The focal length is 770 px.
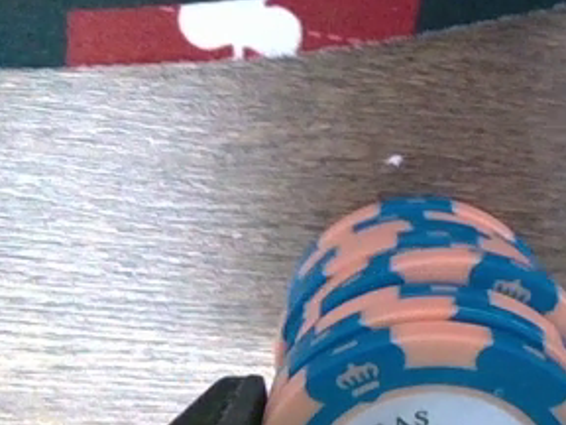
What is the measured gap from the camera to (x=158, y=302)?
0.12 meters

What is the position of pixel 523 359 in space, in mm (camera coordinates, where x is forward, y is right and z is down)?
(78, 25, 15)

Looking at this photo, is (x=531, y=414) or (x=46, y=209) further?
(x=46, y=209)

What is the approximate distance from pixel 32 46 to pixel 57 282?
3.6cm

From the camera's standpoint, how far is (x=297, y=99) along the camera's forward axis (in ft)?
0.35

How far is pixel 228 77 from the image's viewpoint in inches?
4.16

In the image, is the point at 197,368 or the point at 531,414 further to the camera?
the point at 197,368

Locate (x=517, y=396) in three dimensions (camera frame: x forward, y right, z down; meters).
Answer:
(0.080, 0.025, 0.020)

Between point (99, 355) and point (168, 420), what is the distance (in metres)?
0.01

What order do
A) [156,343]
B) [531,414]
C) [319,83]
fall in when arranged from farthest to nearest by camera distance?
[156,343]
[319,83]
[531,414]

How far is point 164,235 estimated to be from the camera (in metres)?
0.12

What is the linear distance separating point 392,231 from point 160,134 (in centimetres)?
3.5

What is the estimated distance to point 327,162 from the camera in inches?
4.29

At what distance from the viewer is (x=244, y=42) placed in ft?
0.33

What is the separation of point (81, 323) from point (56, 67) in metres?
0.04

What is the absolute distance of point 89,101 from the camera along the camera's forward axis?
110mm

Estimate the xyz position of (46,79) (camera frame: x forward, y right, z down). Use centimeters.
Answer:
(10.9, -3.2, -1.8)

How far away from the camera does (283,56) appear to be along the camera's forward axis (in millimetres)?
103

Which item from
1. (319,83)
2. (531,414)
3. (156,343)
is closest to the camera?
(531,414)

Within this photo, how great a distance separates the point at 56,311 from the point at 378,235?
5.4cm

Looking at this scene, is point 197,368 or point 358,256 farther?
point 197,368

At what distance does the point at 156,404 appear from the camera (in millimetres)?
130

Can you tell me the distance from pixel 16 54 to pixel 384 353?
0.06m
